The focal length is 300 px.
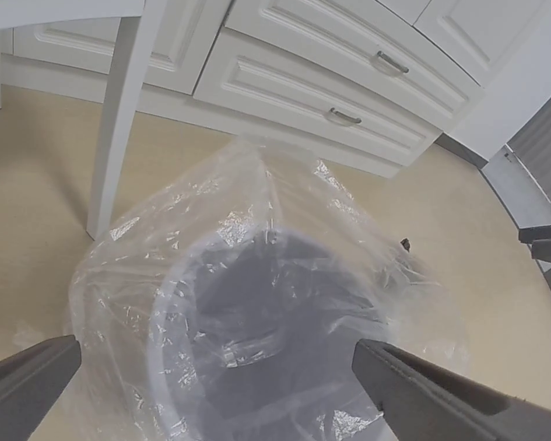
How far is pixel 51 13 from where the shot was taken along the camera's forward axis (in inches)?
4.88

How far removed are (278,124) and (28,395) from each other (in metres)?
0.779

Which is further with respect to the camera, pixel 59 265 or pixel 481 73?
pixel 481 73

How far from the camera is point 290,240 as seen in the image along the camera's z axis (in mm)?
299

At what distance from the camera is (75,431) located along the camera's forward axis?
26.7 centimetres

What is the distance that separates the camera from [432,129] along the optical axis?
36.01 inches

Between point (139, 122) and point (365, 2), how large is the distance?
557 millimetres

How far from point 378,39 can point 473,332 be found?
849 mm

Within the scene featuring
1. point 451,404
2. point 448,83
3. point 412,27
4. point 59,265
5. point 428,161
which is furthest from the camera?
point 428,161

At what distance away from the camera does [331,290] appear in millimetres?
316

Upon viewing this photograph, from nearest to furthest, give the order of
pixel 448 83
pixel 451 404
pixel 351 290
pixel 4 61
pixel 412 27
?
pixel 451 404 → pixel 351 290 → pixel 4 61 → pixel 412 27 → pixel 448 83

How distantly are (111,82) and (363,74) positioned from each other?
606 millimetres

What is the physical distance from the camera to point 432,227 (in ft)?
3.547

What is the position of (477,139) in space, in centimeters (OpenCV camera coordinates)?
(147.5, -54.4, 197.4)

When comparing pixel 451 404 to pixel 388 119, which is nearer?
pixel 451 404

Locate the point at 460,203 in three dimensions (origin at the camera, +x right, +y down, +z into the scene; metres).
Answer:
(0.943, -0.069, 1.449)

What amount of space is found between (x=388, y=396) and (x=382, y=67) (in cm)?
75.0

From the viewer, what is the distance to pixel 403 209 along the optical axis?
1034 mm

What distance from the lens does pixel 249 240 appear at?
0.918 feet

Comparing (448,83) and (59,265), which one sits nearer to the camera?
(59,265)

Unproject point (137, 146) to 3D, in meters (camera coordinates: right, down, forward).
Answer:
(-0.283, -0.153, 0.572)

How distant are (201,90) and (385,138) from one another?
578 millimetres

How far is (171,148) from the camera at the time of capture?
2.043 ft
